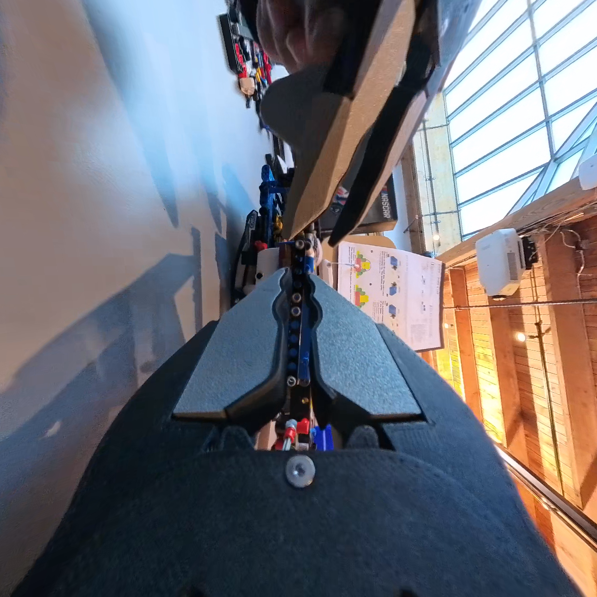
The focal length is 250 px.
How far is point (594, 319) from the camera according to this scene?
106.18 inches

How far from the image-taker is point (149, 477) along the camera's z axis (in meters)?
0.051

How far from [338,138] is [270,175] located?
132 mm

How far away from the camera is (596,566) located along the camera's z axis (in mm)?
2705

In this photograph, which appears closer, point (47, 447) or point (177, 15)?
point (47, 447)

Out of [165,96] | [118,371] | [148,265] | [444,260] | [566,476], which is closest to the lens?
[118,371]

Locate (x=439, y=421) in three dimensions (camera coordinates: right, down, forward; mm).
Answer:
(35, 31, 63)

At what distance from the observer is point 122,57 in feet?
0.374

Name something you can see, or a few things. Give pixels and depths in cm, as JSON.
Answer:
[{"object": "printed sheet", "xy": [387, 297], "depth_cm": 67.7}]

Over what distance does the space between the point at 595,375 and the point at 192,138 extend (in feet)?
14.102

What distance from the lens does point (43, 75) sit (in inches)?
3.19

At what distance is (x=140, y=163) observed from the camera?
120 mm

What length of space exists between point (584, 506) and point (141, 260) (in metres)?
4.735

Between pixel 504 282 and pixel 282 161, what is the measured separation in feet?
10.866

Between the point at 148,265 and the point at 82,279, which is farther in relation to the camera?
the point at 148,265

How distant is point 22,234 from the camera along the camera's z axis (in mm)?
72

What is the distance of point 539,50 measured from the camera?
4388 millimetres

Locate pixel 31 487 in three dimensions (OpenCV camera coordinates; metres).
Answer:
(-0.074, 0.052, 0.069)
